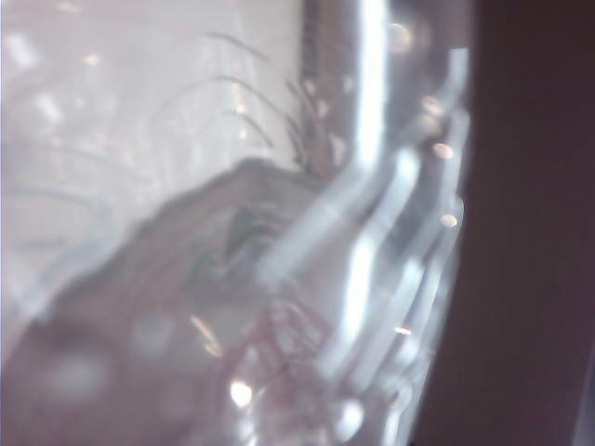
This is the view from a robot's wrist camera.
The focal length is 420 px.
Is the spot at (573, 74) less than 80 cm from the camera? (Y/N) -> Y
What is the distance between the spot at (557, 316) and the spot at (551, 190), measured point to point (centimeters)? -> 15 cm
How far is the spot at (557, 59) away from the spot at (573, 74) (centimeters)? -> 2 cm
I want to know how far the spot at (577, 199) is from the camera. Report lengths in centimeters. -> 47 cm
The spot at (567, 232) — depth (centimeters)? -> 48 cm
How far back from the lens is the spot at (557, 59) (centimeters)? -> 45 cm
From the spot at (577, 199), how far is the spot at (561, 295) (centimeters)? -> 11 cm
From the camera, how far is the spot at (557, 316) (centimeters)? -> 50 cm
